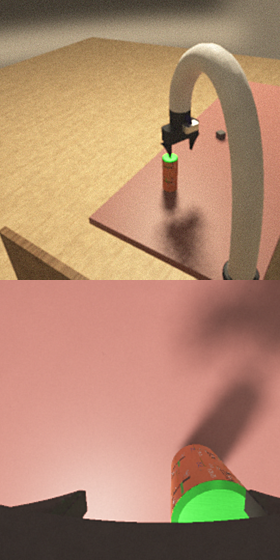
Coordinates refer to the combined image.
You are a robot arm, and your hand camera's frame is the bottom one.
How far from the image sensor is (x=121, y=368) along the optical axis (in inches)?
10.17

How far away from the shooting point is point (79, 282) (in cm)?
25.9

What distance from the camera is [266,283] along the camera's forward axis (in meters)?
0.228

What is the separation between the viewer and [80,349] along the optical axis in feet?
0.865

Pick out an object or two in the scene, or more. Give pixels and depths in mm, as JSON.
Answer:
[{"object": "can", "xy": [204, 487], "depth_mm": 123}]

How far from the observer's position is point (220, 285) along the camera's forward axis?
0.237 meters

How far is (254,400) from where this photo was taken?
0.791 ft

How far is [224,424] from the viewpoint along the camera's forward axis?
0.811 feet

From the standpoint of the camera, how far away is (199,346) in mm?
246
